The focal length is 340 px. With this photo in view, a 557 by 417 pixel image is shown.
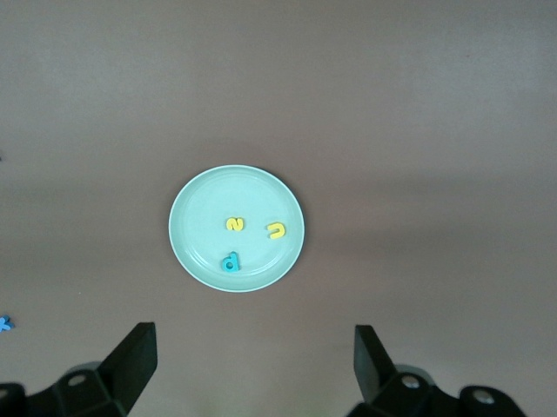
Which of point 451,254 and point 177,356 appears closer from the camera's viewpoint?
point 451,254

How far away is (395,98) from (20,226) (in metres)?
0.59

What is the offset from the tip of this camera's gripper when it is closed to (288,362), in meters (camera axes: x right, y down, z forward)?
(0.025, 0.208, 0.423)

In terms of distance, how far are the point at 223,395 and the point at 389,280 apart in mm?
363

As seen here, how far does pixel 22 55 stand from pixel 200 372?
0.55 metres

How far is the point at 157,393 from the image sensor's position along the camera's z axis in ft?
1.98

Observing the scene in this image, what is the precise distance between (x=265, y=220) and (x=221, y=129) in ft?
0.49

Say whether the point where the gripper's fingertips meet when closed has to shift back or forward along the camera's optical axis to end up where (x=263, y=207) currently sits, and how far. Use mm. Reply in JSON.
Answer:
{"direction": "forward", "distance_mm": 343}

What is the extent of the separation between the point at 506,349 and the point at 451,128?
1.329 feet

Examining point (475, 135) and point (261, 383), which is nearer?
point (475, 135)

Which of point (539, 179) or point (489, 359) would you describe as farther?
point (489, 359)

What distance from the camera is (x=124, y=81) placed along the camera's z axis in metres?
0.46

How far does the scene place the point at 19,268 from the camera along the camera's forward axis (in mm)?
532

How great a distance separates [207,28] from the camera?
44.3cm

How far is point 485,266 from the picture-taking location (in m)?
0.54

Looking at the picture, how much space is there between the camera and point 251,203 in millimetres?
505

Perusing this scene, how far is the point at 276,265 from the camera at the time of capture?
523 millimetres

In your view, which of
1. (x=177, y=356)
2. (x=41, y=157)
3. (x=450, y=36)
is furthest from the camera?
(x=177, y=356)

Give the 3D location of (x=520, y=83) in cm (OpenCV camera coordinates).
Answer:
(33.6, -17.7, 46.8)

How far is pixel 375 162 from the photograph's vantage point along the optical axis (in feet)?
1.62

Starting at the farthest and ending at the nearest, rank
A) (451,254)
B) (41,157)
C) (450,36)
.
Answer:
(451,254) > (41,157) > (450,36)

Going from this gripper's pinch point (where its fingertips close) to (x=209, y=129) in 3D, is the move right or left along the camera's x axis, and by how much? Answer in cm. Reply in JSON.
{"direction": "left", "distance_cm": 9.1}

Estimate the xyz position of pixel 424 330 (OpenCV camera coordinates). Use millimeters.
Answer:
(245, 206, 571)

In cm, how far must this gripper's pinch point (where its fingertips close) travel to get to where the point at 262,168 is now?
35.2

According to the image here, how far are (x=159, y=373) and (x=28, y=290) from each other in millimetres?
256

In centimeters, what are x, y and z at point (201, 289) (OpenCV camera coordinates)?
(-12.9, 13.0, 54.7)

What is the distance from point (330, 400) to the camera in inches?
24.02
